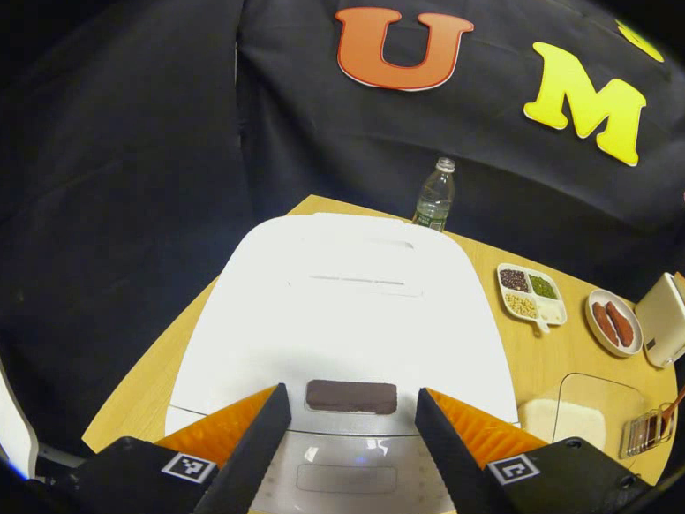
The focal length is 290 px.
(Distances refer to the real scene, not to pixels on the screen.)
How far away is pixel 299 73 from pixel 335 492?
2.544 feet

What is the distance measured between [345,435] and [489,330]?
0.458ft

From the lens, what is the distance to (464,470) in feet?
0.222

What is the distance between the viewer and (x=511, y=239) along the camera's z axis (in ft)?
1.979

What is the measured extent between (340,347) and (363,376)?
0.030 m

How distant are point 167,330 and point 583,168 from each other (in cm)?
87.1

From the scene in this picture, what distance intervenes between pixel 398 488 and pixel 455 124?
65.8 cm

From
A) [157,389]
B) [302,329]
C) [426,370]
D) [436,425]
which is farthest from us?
[157,389]

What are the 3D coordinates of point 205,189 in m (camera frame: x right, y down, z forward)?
(-0.337, -0.194, 0.618)

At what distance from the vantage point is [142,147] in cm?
43.0

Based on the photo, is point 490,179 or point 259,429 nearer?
point 259,429

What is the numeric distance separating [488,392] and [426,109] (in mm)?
595

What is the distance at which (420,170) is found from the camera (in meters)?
0.589

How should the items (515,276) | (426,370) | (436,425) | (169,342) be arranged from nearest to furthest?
(436,425), (426,370), (169,342), (515,276)

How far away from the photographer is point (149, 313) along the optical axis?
0.586 meters

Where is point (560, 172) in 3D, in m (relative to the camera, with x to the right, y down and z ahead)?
(0.483, -0.234, 0.468)

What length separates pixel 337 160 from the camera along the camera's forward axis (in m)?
0.636

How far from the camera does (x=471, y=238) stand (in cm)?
64.2

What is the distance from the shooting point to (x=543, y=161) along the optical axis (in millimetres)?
474

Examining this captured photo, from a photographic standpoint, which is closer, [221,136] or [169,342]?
[169,342]

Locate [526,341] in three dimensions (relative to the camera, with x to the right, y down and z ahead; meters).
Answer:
(0.281, 0.141, 0.345)

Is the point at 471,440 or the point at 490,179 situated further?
the point at 490,179

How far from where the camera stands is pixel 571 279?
0.480m
